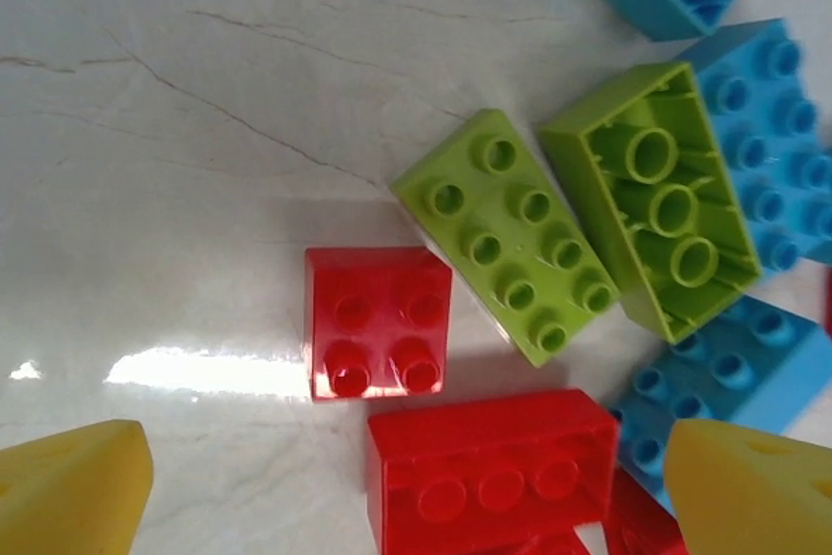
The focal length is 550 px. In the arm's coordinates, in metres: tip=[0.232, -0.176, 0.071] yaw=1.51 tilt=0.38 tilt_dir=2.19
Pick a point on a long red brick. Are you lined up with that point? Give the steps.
Long red brick: pixel (492, 471)
Spot straight below the gripper: (362, 369)
Error right in the image ~ 0.033 m
Error up in the image ~ -0.033 m
Image right, in the arm's axes = (cos(yaw), sin(yaw)) = (cos(1.51), sin(1.51)) = (0.061, 0.998)
Image up, in the arm's axes = (-sin(yaw), cos(yaw)) = (-0.998, 0.061)
Move = error right * image right + error up * image up = 0.033 * (0.061, 0.998) + (-0.033) * (-0.998, 0.061) = (0.035, 0.031) m
Goal = tip + move = (0.232, -0.176) + (0.035, 0.031) = (0.267, -0.145) m
Distance to move = sqrt(0.035**2 + 0.031**2) = 0.047 m
Lined up (within 0.02 m)? 0.047 >= 0.02, so no
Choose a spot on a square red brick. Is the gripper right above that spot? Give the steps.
Square red brick: pixel (378, 323)
Spot straight below the gripper: (362, 369)
Error right in the image ~ 0.004 m
Error up in the image ~ 0.009 m
Image right, in the arm's axes = (cos(yaw), sin(yaw)) = (cos(1.51), sin(1.51)) = (0.061, 0.998)
Image up, in the arm's axes = (-sin(yaw), cos(yaw)) = (-0.998, 0.061)
Move = error right * image right + error up * image up = 0.004 * (0.061, 0.998) + 0.009 * (-0.998, 0.061) = (-0.009, 0.005) m
Goal = tip + move = (0.232, -0.176) + (-0.009, 0.005) = (0.223, -0.171) m
Distance to move = sqrt((-0.009)**2 + 0.005**2) = 0.010 m
Lined up (within 0.02 m)? 0.010 < 0.02, so yes
